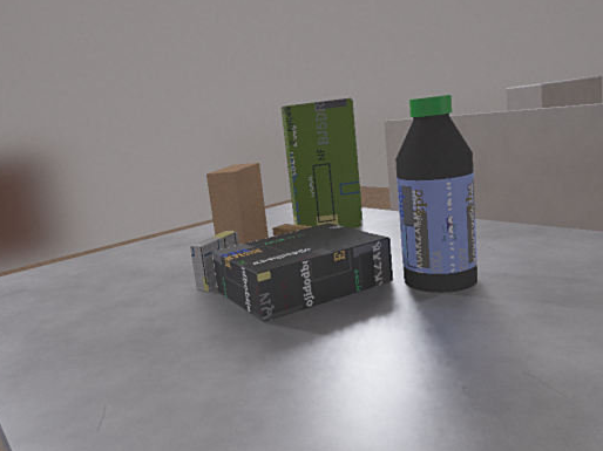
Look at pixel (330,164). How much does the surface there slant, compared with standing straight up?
0°
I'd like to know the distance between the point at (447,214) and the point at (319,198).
24.7 centimetres
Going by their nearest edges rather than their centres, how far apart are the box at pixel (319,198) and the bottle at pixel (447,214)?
18.5 centimetres
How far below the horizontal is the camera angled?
13°
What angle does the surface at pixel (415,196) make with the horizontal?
90°
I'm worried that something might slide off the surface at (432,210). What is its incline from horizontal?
90°
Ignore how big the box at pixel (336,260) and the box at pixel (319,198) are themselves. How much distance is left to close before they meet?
11.8 centimetres
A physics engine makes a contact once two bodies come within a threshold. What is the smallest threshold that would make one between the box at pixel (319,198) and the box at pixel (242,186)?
4.1 centimetres
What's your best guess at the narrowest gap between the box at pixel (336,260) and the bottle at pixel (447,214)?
0.8 centimetres
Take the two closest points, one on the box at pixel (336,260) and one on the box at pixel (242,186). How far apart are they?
6.8 centimetres
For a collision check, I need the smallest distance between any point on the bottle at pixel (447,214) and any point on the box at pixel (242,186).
17.3 centimetres
